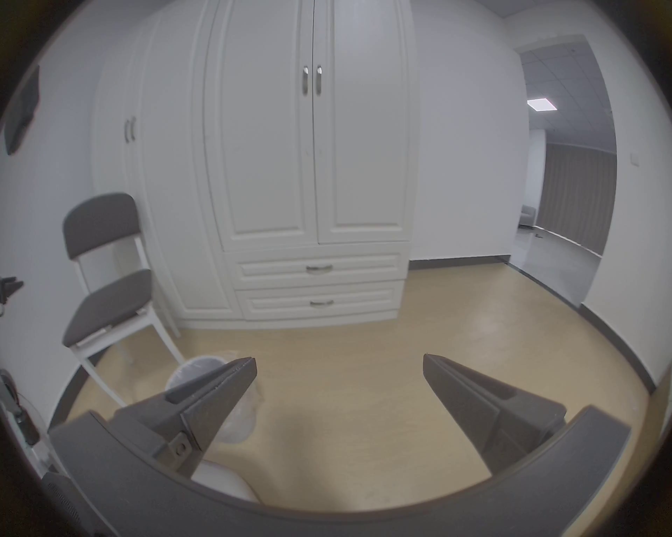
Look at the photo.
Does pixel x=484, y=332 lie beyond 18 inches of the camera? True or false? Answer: True
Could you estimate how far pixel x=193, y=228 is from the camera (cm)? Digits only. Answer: 61.5
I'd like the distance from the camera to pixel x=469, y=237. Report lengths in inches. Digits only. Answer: 53.8
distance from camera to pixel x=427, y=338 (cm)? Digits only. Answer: 81.7
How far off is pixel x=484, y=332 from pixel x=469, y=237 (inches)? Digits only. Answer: 35.9
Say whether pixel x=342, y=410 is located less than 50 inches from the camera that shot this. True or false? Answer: True
